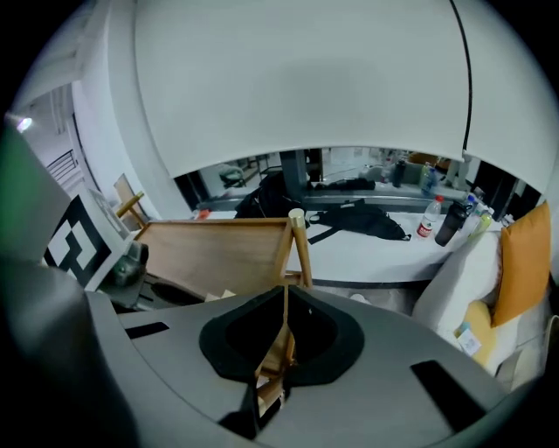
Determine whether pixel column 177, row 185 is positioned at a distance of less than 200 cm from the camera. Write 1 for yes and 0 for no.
1

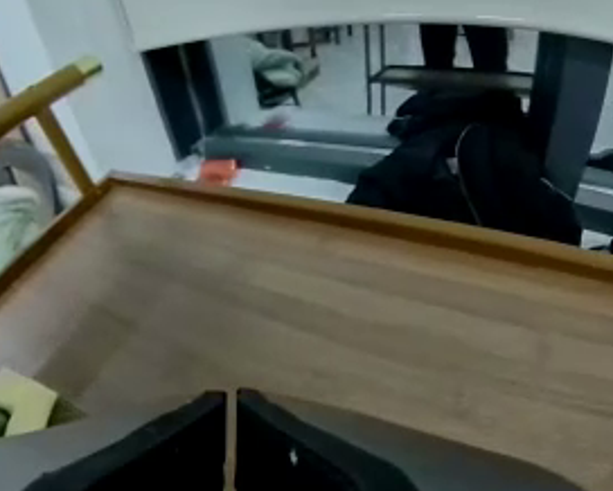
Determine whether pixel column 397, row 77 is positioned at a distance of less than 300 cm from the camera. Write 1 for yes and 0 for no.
1

